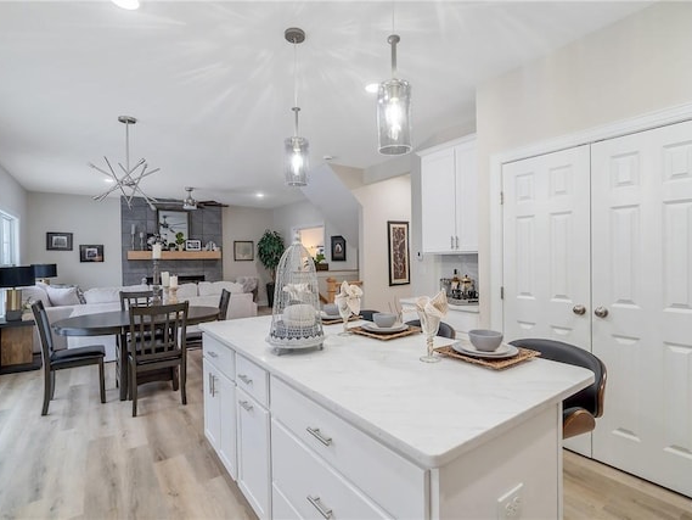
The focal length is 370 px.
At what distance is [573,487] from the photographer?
79.5 inches

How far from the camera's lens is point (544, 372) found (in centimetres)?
134

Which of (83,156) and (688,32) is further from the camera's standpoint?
(83,156)

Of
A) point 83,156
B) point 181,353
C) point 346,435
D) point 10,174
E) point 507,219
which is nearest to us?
point 346,435

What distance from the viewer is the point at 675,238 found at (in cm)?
192

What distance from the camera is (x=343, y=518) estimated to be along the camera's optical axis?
1.12 m

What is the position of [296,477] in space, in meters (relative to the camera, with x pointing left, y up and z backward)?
(0.18, -0.80, -1.36)

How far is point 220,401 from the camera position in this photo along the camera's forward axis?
2129 millimetres

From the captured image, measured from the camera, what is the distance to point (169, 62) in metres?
2.54

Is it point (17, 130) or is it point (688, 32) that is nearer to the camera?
point (688, 32)

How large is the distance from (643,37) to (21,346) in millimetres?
6331

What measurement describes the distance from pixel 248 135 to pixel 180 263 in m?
5.97

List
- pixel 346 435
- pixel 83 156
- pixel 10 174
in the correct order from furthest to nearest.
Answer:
pixel 10 174
pixel 83 156
pixel 346 435

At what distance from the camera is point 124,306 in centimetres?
425

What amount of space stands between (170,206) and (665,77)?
9059 millimetres

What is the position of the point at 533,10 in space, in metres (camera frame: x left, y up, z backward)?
(-1.04, 1.39, -2.04)

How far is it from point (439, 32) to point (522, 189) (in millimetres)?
1180

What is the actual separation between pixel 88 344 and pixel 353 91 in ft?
14.1

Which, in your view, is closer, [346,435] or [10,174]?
[346,435]

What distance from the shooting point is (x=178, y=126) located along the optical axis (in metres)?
3.75

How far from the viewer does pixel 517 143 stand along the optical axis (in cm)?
264

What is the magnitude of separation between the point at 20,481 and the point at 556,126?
3.95 metres

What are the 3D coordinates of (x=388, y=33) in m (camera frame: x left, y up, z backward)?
(-0.26, 1.37, -2.23)
